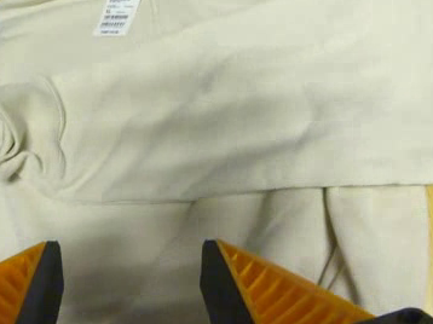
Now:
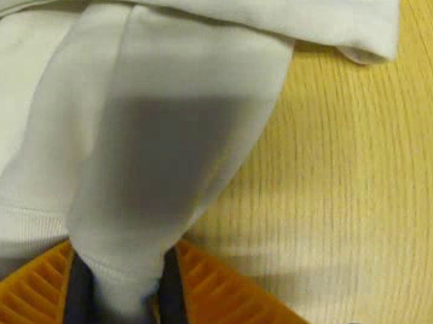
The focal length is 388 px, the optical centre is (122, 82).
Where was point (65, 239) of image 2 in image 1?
out of view
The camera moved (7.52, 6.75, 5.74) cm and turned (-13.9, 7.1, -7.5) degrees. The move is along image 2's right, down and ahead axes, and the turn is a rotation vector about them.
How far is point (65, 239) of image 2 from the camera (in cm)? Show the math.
Match in image 1: out of view, so can't triangulate
Estimated depth ≈ 14.0 cm
